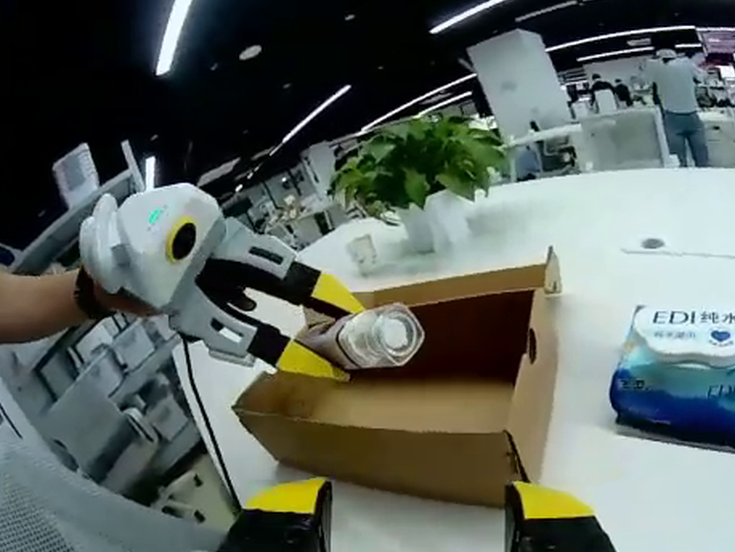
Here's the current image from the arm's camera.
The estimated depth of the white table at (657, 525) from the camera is 10cm.
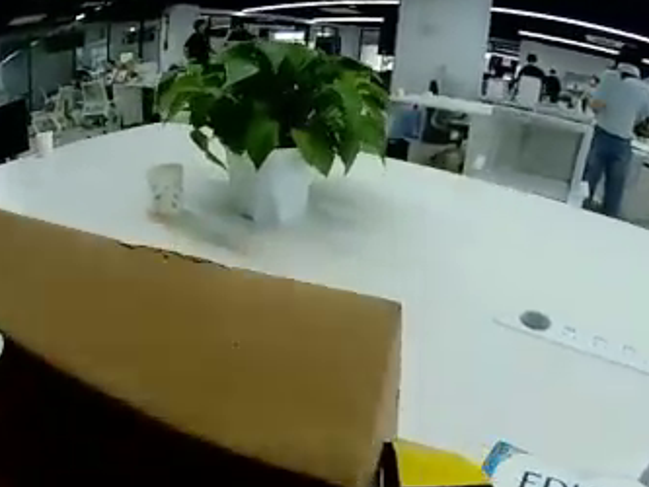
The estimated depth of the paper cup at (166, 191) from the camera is 69cm.
